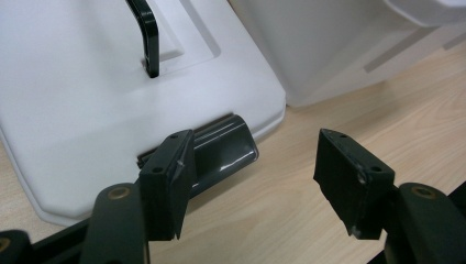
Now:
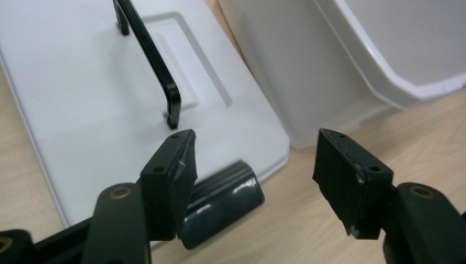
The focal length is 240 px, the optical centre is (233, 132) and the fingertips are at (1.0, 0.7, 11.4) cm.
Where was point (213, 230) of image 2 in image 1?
[202, 188]
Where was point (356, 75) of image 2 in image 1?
out of view
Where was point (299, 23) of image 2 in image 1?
out of view
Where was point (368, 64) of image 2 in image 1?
out of view
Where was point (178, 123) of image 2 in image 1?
[159, 72]
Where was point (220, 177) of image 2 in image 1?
[208, 130]
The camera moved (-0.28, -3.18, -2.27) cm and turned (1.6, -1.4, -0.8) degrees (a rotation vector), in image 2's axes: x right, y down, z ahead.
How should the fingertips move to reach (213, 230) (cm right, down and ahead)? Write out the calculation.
Match in image 1: (202, 188)
Lens distortion: small
Without the rotation = (202, 188) rotated by (-1.6, 1.4, 0.8) degrees = (207, 195)
Shift in y = 195 - 230 = -35 px
Pixels from centre = 195 - 132 = 63 px
Depth = (focal length · move down - pixels from centre · move ahead) / shift = (240 · (-3.18) - 63 · (-2.27)) / (-35) = (-763.2 - (-143.01)) / (-35) = -620.19 / (-35) = 17.7 cm
Right of the camera = (x - centre x) · depth / focal length = (213 - 233) · 17.7 / 240 = -1.5 cm
Down from the camera = (y - centre y) · depth / focal length = (230 - 132) · 17.7 / 240 = 7.2 cm
From the fingertips = (right, down, depth) - fingertips = (-1.5, 7.2, 17.7) - (1.0, 0.7, 11.4) = (-2.5, 6.5, 6.3) cm
Between the fingers? no
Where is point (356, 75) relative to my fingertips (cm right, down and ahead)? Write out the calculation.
Match in image 1: out of view, so can't triangulate
Depth ≈ 14.3 cm
Right of the camera = (x - centre x) · depth / focal length = (356 - 233) · 14.3 / 240 = 7.3 cm
Down from the camera = (y - centre y) · depth / focal length = (75 - 132) · 14.3 / 240 = -3.4 cm
From the fingertips = (right, down, depth) - fingertips = (7.3, -3.4, 14.3) - (1.0, 0.7, 11.4) = (6.3, -4.1, 2.9) cm
Between the fingers? no
